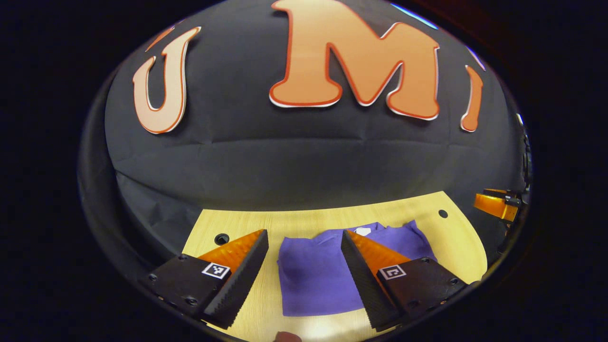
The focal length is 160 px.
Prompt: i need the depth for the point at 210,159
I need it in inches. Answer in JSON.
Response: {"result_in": 13.4}

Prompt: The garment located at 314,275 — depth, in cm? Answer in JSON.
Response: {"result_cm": 31.4}

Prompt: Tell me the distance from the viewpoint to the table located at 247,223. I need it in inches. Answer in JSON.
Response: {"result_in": 19.3}

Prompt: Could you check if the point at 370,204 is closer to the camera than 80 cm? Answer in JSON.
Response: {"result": true}

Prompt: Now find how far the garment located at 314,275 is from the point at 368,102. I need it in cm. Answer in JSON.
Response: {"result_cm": 46.7}

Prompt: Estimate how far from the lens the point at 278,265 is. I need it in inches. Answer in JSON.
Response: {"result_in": 13.9}

